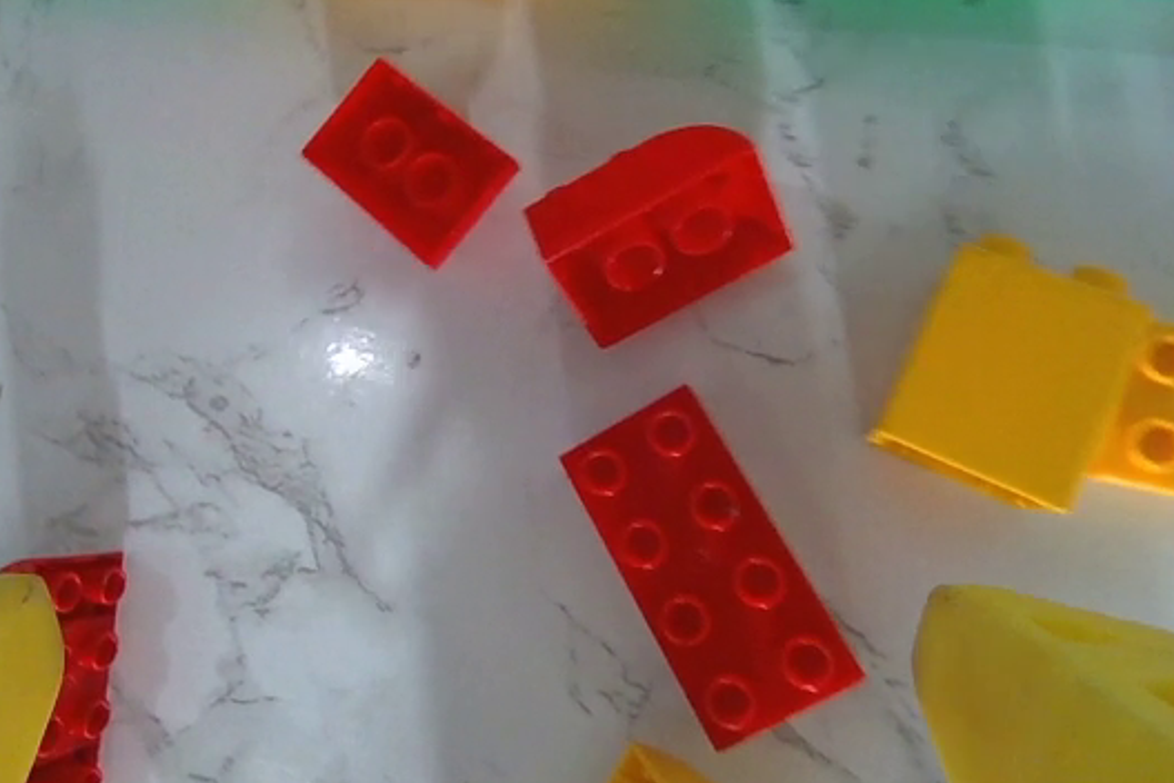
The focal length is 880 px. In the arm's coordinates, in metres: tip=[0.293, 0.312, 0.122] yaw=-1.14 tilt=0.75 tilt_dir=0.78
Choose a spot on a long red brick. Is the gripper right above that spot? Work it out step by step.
Long red brick: pixel (710, 561)
Going straight down, the gripper lands at: (625, 583)
Error right in the picture ≈ 0.016 m
Error up in the picture ≈ 0.005 m
Picture right, in the arm's axes = (cos(yaw), sin(yaw)) = (cos(-1.14), sin(-1.14)) = (0.418, -0.909)
Picture up, in the arm's axes = (-sin(yaw), cos(yaw)) = (0.909, 0.418)
Move = error right * picture right + error up * picture up = 0.016 * (0.418, -0.909) + 0.005 * (0.909, 0.418) = (0.011, -0.012) m
Target = tip + move = (0.293, 0.312) + (0.011, -0.012) = (0.304, 0.300) m
Distance to move = sqrt(0.011^2 + (-0.012)^2) = 0.016 m
Lined up (within 0.02 m)? 0.016 < 0.02, so yes
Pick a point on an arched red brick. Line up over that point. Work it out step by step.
Arched red brick: pixel (661, 230)
Going straight down, the gripper lands at: (625, 583)
Error right in the picture ≈ 0.012 m
Error up in the picture ≈ 0.071 m
Picture right, in the arm's axes = (cos(yaw), sin(yaw)) = (cos(-1.14), sin(-1.14)) = (0.418, -0.909)
Picture up, in the arm's axes = (-sin(yaw), cos(yaw)) = (0.909, 0.418)
Move = error right * picture right + error up * picture up = 0.012 * (0.418, -0.909) + 0.071 * (0.909, 0.418) = (0.070, 0.019) m
Target = tip + move = (0.293, 0.312) + (0.070, 0.019) = (0.363, 0.331) m
Distance to move = sqrt(0.070^2 + 0.019^2) = 0.073 m
Lined up before the move (within 0.02 m)? 0.073 >= 0.02, so no
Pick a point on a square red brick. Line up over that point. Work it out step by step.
Square red brick: pixel (410, 159)
Going straight down, the gripper lands at: (625, 583)
Error right in the picture ≈ -0.047 m
Error up in the picture ≈ 0.096 m
Picture right, in the arm's axes = (cos(yaw), sin(yaw)) = (cos(-1.14), sin(-1.14)) = (0.418, -0.909)
Picture up, in the arm's axes = (-sin(yaw), cos(yaw)) = (0.909, 0.418)
Move = error right * picture right + error up * picture up = -0.047 * (0.418, -0.909) + 0.096 * (0.909, 0.418) = (0.068, 0.083) m
Target = tip + move = (0.293, 0.312) + (0.068, 0.083) = (0.361, 0.395) m
Distance to move = sqrt(0.068^2 + 0.083^2) = 0.107 m
Lined up before the move (within 0.02 m)? 0.107 >= 0.02, so no
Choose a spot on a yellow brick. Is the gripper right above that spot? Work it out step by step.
Yellow brick: pixel (1015, 374)
Going straight down, the gripper lands at: (625, 583)
Error right in the picture ≈ 0.071 m
Error up in the picture ≈ 0.037 m
Picture right, in the arm's axes = (cos(yaw), sin(yaw)) = (cos(-1.14), sin(-1.14)) = (0.418, -0.909)
Picture up, in the arm's axes = (-sin(yaw), cos(yaw)) = (0.909, 0.418)
Move = error right * picture right + error up * picture up = 0.071 * (0.418, -0.909) + 0.037 * (0.909, 0.418) = (0.063, -0.049) m
Target = tip + move = (0.293, 0.312) + (0.063, -0.049) = (0.356, 0.263) m
Distance to move = sqrt(0.063^2 + (-0.049)^2) = 0.080 m
Lined up (within 0.02 m)? 0.080 >= 0.02, so no
